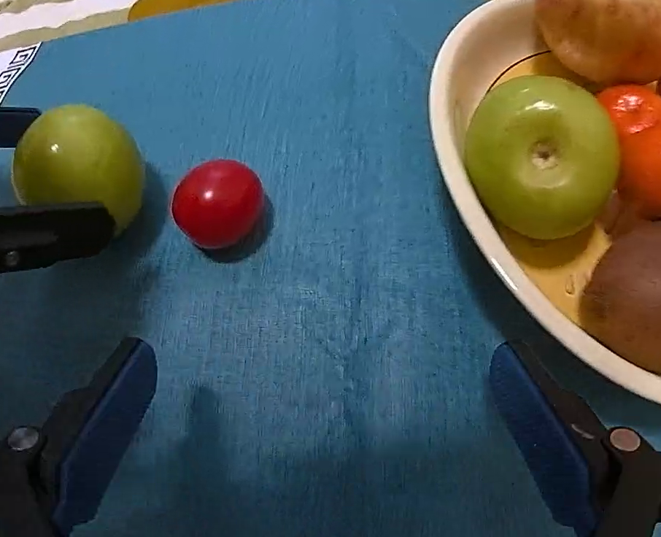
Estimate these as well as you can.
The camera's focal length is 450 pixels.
Compared with the teal woven cloth at pixel <319, 235>, is the cream oval bowl at pixel <465, 205> closer to the camera? Answer yes or no.
yes
Compared with point <171, 467>, is point <538, 460> closer to the camera? Answer yes or no.
yes
Compared with point <373, 192>, is the small round red fruit at pixel <217, 203> closer to the camera? Answer yes or no.
yes
Compared with point <392, 441>, is point <64, 28> closer to the camera? Answer yes or no.
no
How far into the scene is the loose green apple at pixel <77, 161>, counting from the camera? A rough figure will do.
The camera is 13 cm from the loose green apple at pixel <77, 161>.
